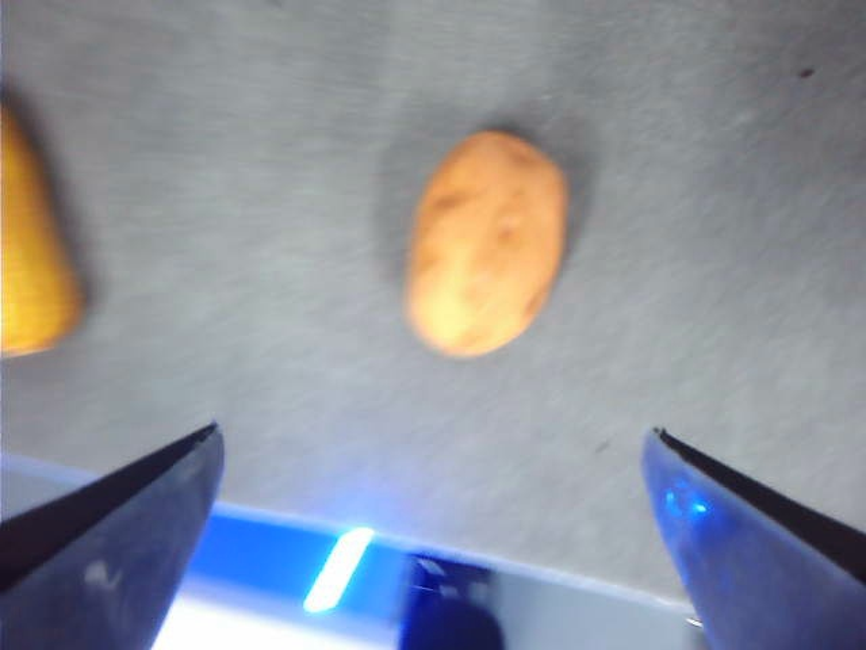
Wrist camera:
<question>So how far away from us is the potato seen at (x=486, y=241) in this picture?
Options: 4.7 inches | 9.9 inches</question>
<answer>9.9 inches</answer>
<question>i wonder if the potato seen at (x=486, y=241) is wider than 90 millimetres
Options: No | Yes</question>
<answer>No</answer>
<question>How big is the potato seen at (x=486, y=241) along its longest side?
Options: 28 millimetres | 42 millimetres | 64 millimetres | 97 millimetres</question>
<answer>97 millimetres</answer>
